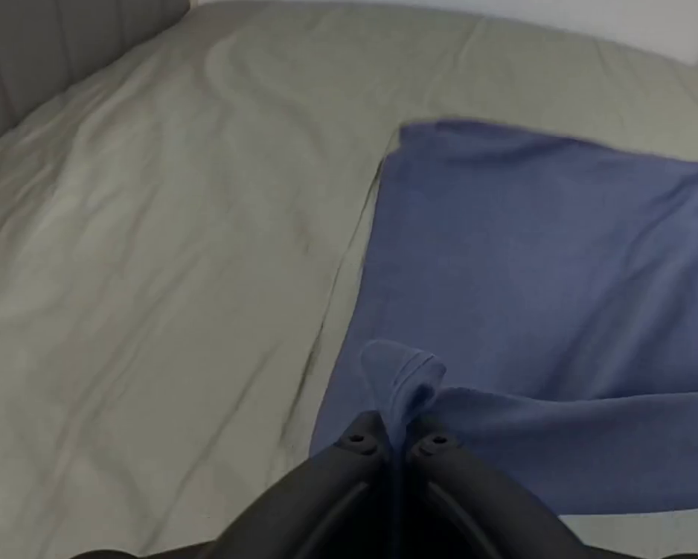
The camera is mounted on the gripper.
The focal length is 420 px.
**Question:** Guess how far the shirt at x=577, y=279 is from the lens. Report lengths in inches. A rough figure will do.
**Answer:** 11 inches

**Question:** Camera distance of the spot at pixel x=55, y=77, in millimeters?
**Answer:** 538 millimeters

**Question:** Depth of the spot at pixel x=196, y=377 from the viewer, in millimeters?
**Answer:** 245 millimeters

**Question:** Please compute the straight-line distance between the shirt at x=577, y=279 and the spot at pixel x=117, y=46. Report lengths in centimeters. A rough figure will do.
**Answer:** 86 centimeters

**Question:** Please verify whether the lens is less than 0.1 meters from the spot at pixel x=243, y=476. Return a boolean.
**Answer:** false

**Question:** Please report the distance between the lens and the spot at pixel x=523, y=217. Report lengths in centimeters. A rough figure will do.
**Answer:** 33 centimeters

